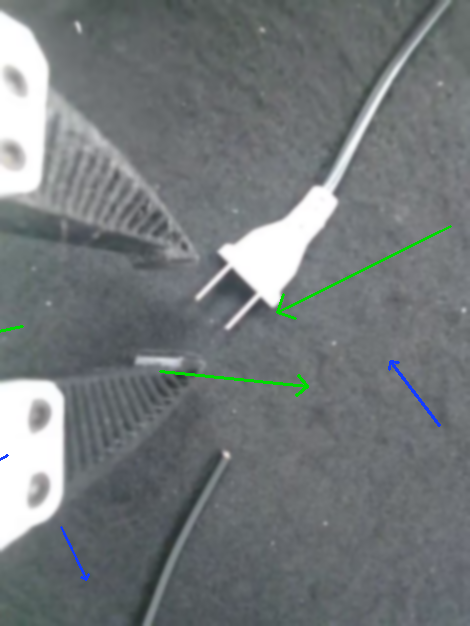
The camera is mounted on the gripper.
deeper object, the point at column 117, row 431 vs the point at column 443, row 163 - the point at column 443, row 163
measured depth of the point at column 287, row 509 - 0.14 m
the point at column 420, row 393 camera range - 0.15 m
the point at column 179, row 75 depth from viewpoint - 0.14 m
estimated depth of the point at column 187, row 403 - 0.14 m
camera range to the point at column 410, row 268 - 0.15 m
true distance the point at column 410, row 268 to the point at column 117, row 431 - 0.11 m
